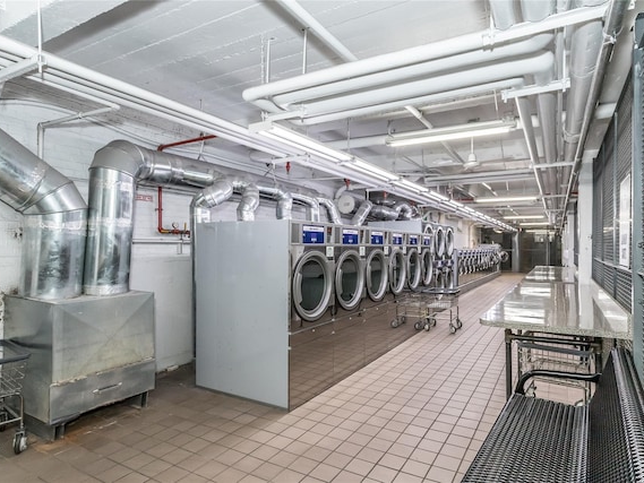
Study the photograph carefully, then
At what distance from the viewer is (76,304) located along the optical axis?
3405 mm

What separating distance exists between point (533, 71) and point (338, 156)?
6.71 ft

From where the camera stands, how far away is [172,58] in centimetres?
339

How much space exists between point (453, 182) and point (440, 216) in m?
5.80

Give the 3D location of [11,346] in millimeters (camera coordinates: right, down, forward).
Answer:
(-2837, 963, 3564)

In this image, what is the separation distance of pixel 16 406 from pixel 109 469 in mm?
1338

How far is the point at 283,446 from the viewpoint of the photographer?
3.23 meters

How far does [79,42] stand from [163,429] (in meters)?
3.34

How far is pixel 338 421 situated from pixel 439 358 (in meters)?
2.52

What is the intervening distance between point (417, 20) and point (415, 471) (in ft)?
10.6

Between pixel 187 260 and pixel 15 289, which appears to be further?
pixel 187 260

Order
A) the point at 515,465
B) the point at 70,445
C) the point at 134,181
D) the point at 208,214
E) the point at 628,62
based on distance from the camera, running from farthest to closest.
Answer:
1. the point at 208,214
2. the point at 134,181
3. the point at 70,445
4. the point at 628,62
5. the point at 515,465

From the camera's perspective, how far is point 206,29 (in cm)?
294

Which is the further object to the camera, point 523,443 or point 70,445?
point 70,445

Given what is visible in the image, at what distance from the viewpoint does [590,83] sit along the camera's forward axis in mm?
2351

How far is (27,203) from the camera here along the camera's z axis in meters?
3.36

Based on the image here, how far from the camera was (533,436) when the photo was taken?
2057 mm

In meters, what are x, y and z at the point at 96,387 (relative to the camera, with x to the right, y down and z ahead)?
(-2.01, 1.31, 3.50)

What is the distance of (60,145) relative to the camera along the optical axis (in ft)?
13.7

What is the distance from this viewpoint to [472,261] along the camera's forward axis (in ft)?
45.9

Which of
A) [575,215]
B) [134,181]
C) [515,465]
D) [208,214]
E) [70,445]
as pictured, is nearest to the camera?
[515,465]

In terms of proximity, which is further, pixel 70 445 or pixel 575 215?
pixel 575 215

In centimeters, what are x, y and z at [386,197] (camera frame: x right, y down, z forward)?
(159, -109, 986)
